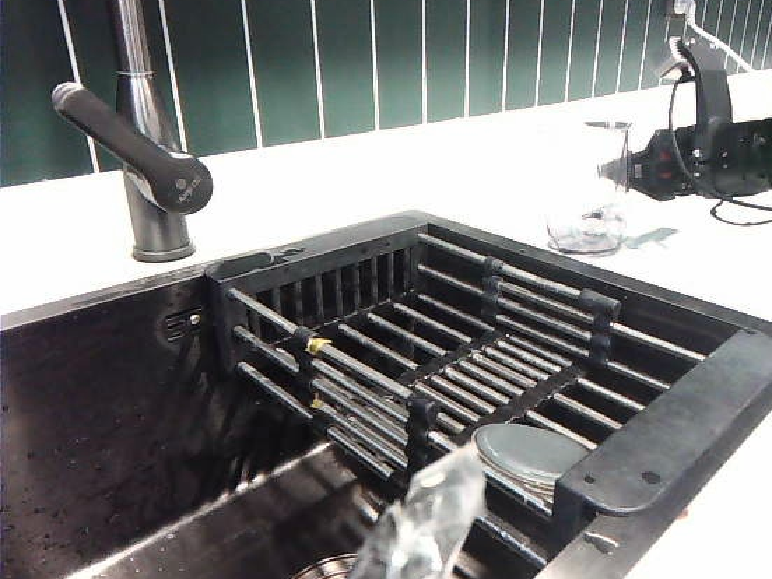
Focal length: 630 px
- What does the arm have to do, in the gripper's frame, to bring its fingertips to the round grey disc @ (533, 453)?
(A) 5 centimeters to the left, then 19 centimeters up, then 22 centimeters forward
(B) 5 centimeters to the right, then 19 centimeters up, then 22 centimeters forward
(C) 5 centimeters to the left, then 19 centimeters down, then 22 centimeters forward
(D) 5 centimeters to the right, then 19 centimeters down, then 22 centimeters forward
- D
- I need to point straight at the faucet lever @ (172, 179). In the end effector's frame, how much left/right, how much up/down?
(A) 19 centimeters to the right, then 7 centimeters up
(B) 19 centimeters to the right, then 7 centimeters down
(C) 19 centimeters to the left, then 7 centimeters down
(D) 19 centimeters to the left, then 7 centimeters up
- C
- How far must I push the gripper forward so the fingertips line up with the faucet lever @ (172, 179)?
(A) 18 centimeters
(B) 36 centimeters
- B
